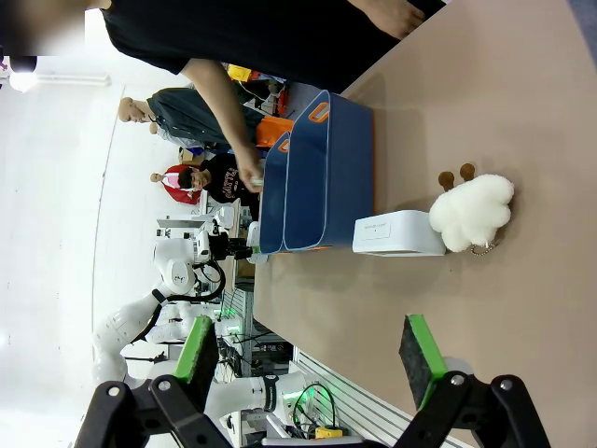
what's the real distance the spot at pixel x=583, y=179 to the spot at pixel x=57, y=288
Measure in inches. The distance of the spot at pixel x=583, y=179 from the spot at pixel x=57, y=288 is about 238.1 in.
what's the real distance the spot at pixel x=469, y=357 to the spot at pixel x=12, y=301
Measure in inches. The distance of the spot at pixel x=469, y=357 from the spot at pixel x=12, y=301 is about 248.0 in.
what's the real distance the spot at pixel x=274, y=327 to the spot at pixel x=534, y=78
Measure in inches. The distance of the spot at pixel x=274, y=327 from the spot at pixel x=534, y=78 is about 37.4 in.
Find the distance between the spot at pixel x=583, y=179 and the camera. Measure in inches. The distance from the camera to the spot at pixel x=583, y=179 is 9.0 in.
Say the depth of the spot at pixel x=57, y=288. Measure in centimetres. In this image, the depth of the spot at pixel x=57, y=288 is roughly 442.9 cm.
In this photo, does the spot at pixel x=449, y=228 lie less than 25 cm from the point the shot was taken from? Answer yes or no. No.
